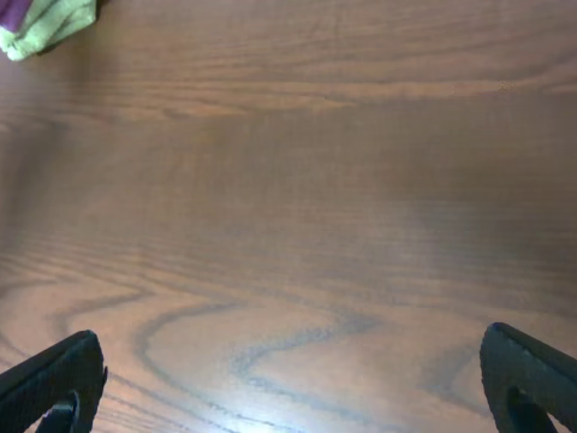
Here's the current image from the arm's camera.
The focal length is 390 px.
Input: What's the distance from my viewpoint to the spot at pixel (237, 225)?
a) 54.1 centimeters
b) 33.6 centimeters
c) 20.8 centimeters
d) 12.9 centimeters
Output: b
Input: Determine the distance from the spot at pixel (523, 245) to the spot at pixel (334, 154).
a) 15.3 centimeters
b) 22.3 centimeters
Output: a
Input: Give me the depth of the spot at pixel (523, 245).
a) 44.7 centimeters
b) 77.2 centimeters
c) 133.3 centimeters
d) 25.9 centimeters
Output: d
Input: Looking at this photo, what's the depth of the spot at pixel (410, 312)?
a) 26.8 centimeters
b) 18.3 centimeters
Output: a
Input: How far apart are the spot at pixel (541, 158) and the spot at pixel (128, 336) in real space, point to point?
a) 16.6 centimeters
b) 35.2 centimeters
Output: b
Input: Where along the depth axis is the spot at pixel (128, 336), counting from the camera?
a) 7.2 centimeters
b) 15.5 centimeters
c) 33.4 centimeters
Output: c
